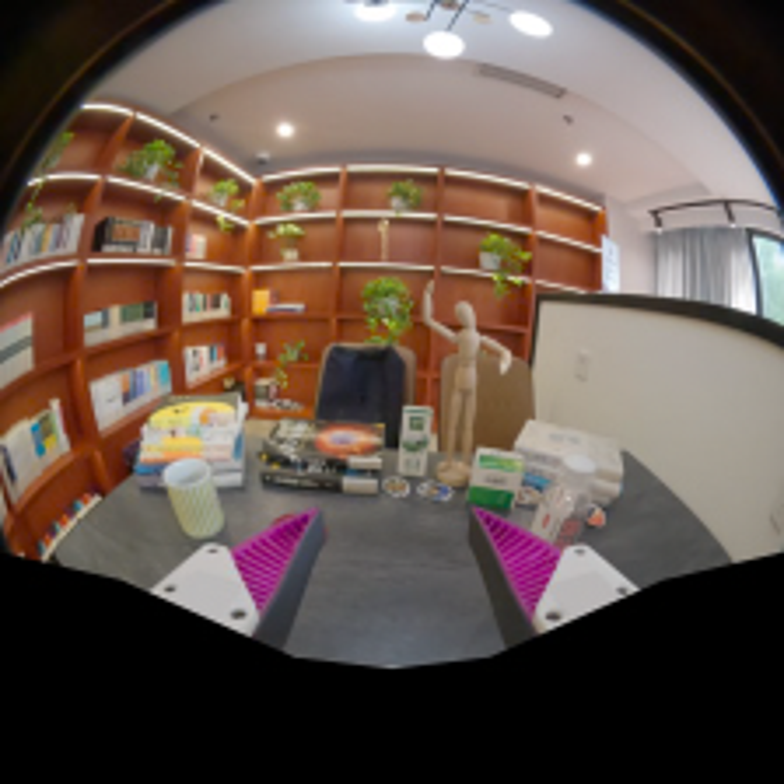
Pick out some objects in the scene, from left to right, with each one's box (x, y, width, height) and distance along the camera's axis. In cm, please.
1. striped cup: [161, 458, 63, 81], 35.4 cm
2. green potted plant: [210, 178, 35, 53], 165.9 cm
3. book: [262, 420, 123, 49], 57.4 cm
4. green potted plant: [270, 224, 34, 38], 217.6 cm
5. green potted plant: [273, 340, 35, 48], 249.7 cm
6. green potted plant: [276, 182, 46, 32], 201.1 cm
7. black chair: [315, 343, 101, 105], 113.5 cm
8. green potted plant: [360, 276, 53, 70], 223.4 cm
9. green potted plant: [388, 178, 32, 36], 201.9 cm
10. green and white box: [399, 406, 35, 70], 55.5 cm
11. wooden mannequin: [424, 280, 87, 206], 51.8 cm
12. green and white box: [469, 448, 56, 63], 46.2 cm
13. green potted plant: [480, 234, 52, 64], 207.9 cm

